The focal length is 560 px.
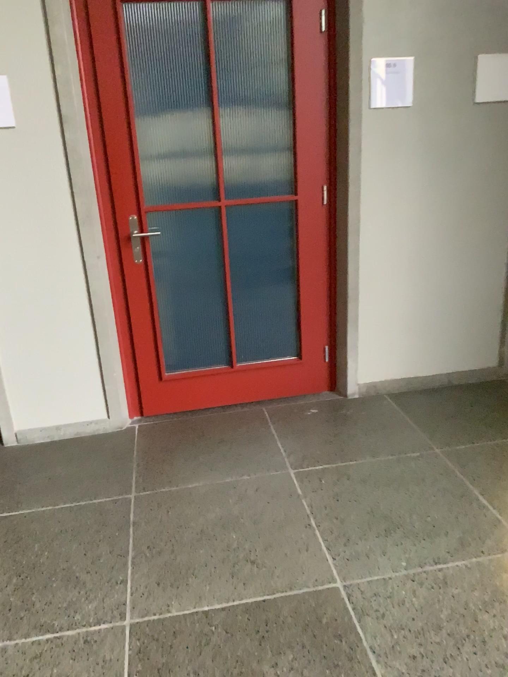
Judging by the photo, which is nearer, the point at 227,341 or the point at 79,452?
the point at 79,452

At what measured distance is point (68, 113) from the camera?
8.18 feet

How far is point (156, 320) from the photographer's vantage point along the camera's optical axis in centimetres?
288

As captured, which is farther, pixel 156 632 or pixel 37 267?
pixel 37 267

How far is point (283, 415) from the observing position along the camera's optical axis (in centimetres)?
299

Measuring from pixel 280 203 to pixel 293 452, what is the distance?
4.02ft

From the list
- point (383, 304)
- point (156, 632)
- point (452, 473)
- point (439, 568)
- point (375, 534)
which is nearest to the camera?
point (156, 632)

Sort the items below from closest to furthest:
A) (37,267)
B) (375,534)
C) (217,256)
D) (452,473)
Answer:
1. (375,534)
2. (452,473)
3. (37,267)
4. (217,256)

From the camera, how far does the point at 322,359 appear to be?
3.14m

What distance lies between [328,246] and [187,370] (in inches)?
39.0

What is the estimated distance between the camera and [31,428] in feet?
9.42

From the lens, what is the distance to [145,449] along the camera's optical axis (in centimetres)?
273

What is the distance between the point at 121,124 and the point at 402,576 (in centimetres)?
221

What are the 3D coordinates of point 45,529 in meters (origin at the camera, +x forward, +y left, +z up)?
(2.19, 0.81, -0.77)

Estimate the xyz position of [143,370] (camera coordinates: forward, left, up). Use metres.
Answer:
(2.96, 0.58, -0.21)

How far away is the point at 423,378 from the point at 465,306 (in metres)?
0.46

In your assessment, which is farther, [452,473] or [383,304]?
[383,304]

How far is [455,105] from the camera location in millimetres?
2781

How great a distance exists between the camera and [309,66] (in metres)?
2.64

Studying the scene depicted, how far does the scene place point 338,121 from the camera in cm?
267

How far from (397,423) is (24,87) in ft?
7.60

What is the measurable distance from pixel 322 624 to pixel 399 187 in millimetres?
2053

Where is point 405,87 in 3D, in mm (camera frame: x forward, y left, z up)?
(2705, -729, 1171)
